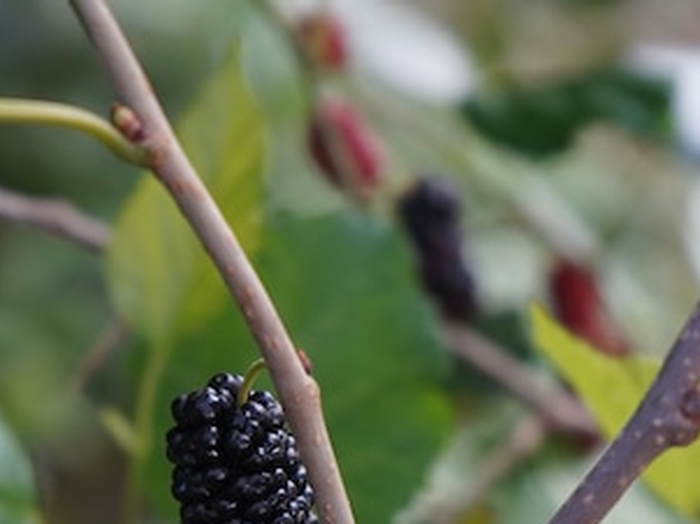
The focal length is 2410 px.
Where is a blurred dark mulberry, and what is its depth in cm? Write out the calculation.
Location: (439, 246)
Opposite edges: (420, 179), (462, 321)
Size in the image = sqrt((462 - 420)^2 + (321 - 179)^2) = 148 px
Physical size: about 2.1 cm
Distance from the camera = focal length * physical size / size in the image = 2410 * 2.1 / 148 = 34.2 cm
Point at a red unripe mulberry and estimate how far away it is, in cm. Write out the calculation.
Location: (585, 307)
Opposite edges: (555, 263), (617, 355)
Size in the image = sqrt((617 - 555)^2 + (355 - 263)^2) = 111 px
Physical size: about 1.8 cm
Distance from the camera = focal length * physical size / size in the image = 2410 * 1.8 / 111 = 39.1 cm
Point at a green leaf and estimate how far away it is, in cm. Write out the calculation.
Location: (346, 355)
Opposite edges: (281, 216), (409, 499)
Size in the image = sqrt((409 - 281)^2 + (499 - 216)^2) = 311 px
Physical size: about 3.8 cm
Distance from the camera = focal length * physical size / size in the image = 2410 * 3.8 / 311 = 29.4 cm
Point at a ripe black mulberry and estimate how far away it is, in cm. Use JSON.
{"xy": [246, 501], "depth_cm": 22.9}
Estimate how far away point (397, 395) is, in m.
0.292
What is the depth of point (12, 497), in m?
0.298
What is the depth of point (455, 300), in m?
0.351
